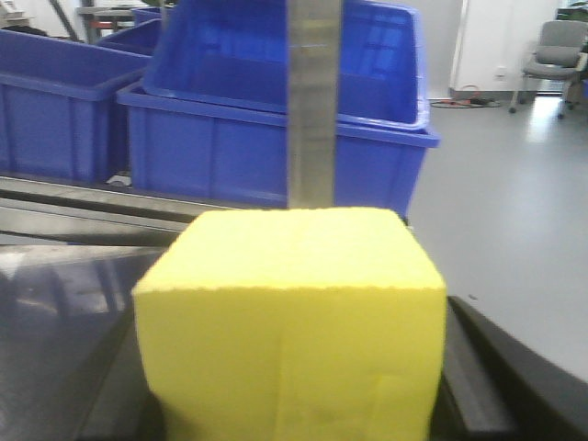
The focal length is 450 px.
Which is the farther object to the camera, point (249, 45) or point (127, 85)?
point (249, 45)

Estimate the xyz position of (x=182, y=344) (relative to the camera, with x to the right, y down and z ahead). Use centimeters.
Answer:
(-1.9, 2.3, 7.7)

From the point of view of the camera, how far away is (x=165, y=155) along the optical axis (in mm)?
690

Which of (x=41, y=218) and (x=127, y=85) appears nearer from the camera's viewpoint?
(x=41, y=218)

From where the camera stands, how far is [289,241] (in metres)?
0.091

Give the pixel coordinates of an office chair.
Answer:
[555,50]

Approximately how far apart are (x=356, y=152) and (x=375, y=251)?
1.956 feet

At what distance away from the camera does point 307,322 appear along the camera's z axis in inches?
2.97

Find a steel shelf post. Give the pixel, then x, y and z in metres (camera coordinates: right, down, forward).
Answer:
(312, 102), at (0.024, -0.129, 0.567)

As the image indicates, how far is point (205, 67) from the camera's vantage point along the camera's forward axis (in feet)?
2.925

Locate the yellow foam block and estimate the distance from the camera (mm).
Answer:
(293, 322), 75 mm

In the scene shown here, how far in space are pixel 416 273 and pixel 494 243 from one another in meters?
2.279

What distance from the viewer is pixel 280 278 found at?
7.5 centimetres

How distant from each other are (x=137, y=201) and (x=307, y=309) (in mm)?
661

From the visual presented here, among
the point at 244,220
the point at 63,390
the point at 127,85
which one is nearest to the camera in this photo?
the point at 63,390

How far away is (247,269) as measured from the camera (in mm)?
79

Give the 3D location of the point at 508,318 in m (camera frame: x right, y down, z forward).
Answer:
(0.779, 0.410, 1.666)

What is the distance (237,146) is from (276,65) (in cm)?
31.7

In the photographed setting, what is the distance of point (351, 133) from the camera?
2.127 feet

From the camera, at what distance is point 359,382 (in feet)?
0.265
